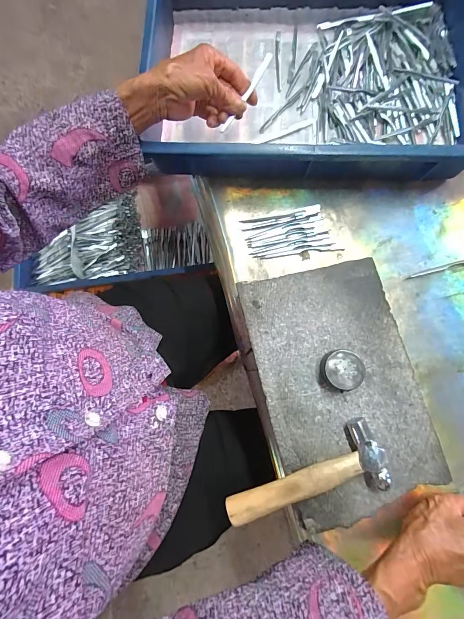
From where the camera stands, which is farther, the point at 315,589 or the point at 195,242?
the point at 195,242

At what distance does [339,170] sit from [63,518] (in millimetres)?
433

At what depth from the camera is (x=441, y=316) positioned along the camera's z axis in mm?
390

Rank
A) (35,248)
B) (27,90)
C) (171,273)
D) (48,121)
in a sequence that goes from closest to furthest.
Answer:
1. (48,121)
2. (35,248)
3. (171,273)
4. (27,90)

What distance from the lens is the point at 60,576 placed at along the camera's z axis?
0.19 m

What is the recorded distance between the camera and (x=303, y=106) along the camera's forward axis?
43.1 cm

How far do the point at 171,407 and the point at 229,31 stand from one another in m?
0.56

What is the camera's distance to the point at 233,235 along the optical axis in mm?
418

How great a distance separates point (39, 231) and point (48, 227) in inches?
0.43

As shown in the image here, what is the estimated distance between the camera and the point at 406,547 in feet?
0.98

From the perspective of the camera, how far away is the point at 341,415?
0.32 m

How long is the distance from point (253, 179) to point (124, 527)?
0.40m

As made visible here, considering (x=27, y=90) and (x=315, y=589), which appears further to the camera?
(x=27, y=90)

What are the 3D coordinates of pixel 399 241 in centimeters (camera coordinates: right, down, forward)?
(21.7, -9.1, 40.7)

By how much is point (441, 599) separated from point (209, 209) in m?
0.52

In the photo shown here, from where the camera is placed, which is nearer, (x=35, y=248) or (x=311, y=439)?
(x=311, y=439)

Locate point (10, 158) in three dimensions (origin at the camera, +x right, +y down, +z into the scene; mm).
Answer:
(-211, -146, 285)

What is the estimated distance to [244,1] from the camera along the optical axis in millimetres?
450

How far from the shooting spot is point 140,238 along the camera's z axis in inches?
28.29

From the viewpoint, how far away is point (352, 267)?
34.5cm

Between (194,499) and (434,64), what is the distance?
2.218ft

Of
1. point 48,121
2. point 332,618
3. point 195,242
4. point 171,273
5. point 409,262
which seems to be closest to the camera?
point 332,618

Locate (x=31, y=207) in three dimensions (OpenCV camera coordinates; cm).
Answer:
(-20.4, -10.6, 30.9)
